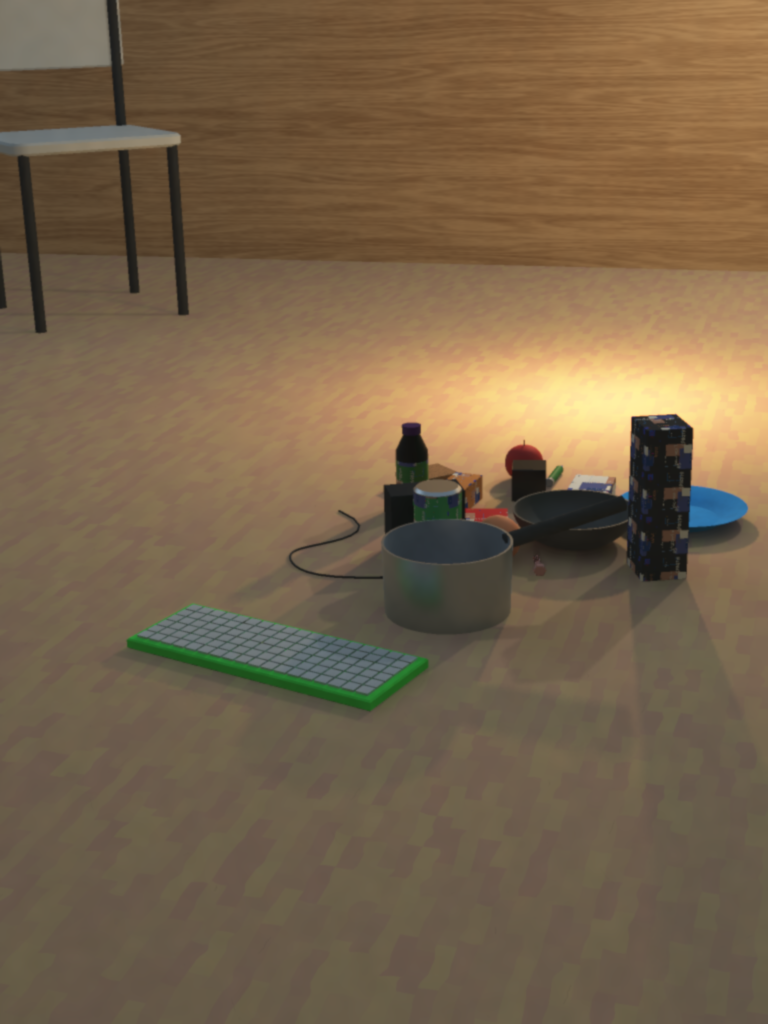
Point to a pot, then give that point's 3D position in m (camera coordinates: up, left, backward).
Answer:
(462, 585), at (-0.091, -0.097, -1.800)

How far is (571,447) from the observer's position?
8.458ft

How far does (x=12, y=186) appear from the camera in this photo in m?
4.781

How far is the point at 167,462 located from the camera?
2.550 meters

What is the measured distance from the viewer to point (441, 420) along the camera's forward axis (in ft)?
9.077

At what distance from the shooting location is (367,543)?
7.021 ft

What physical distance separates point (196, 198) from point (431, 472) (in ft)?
8.270

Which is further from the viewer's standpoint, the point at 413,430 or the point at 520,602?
the point at 413,430

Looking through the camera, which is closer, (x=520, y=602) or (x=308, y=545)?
(x=520, y=602)

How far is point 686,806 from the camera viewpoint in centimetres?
142.0

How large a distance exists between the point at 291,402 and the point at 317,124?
5.859 feet

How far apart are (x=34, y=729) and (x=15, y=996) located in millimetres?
471

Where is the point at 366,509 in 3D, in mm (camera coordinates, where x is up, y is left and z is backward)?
(4, 28, -2285)

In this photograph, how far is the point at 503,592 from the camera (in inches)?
72.55

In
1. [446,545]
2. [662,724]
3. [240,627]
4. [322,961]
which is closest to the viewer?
[322,961]

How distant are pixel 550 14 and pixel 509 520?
255.5 centimetres

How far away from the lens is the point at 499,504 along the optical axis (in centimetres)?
229.3

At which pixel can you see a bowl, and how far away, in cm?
(566, 503), 219.5 cm

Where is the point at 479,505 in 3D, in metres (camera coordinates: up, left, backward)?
(0.010, -0.151, -2.291)
